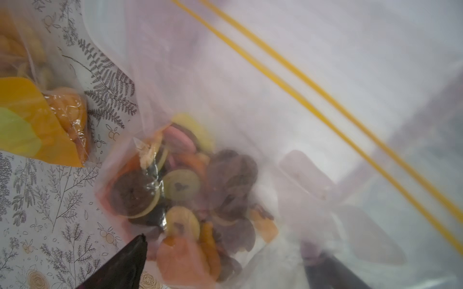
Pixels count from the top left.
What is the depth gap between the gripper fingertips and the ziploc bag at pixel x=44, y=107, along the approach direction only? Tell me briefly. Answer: Close to 7.4 centimetres.
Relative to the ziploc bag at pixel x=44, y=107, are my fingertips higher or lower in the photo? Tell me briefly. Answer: The fingertips are lower in the photo.
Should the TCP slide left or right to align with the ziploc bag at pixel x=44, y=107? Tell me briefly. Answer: Should be left.
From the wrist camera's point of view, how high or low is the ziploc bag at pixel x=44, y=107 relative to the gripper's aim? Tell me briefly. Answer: A correction of 5.7 centimetres up.
